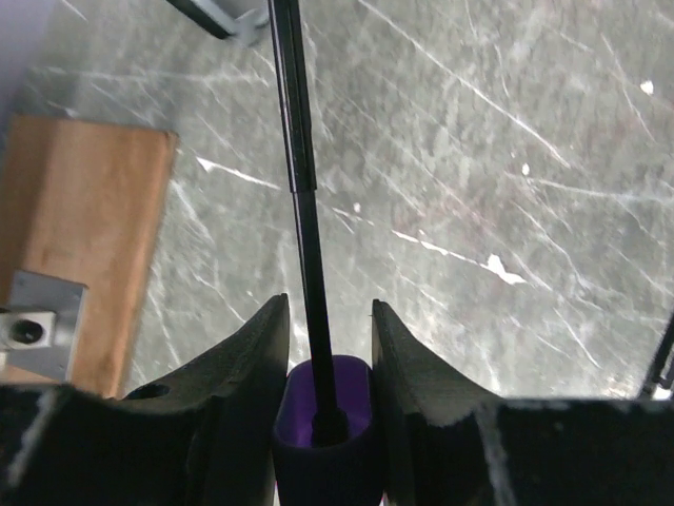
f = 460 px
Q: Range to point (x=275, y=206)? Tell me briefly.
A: 42.8 centimetres from the camera.
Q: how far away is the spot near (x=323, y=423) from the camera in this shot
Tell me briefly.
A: Depth: 12.0 centimetres.
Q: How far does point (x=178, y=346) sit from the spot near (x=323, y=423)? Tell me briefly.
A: About 36.3 centimetres.
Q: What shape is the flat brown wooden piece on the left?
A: Rectangular
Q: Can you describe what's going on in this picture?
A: A dark gripper at the bottom of the view has a dark purple object with a long, thin black rod between its jaws. Behind it is a grey, marble-patterned surface with white veins. On the left lies a brown wooden board with a grey metal piece on it, and parts of other dark objects show at the edges.
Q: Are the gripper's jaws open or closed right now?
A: Partly open, around a purple object
